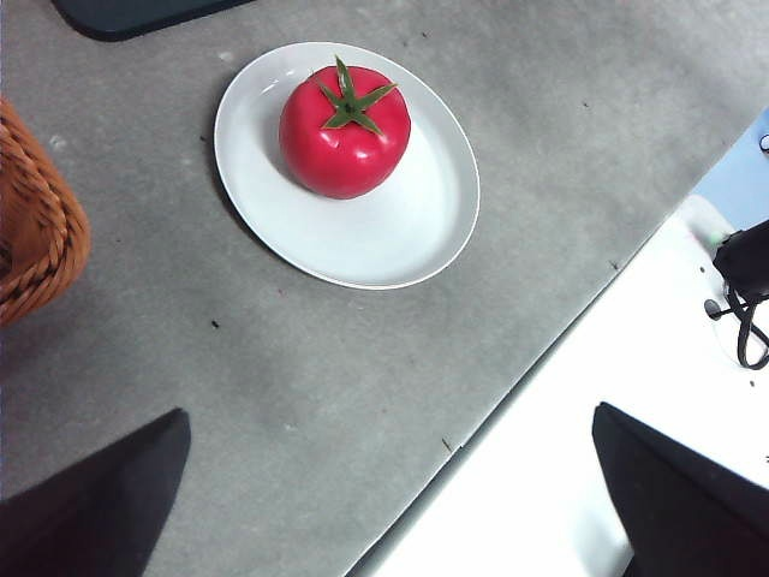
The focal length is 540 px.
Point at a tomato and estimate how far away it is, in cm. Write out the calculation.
Location: (345, 123)
Opposite edges: (297, 177), (391, 83)
Apparent size = sqrt((391 - 297)^2 + (177 - 83)^2) = 133 px
Physical size ≈ 8.2 cm
Depth = focal length * physical size / apparent size = 540 * 8.2 / 133 = 33.3 cm
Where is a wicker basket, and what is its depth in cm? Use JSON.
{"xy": [43, 222], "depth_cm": 24.1}
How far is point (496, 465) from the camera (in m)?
0.35
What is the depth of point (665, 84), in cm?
57.2
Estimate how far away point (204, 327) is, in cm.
31.0
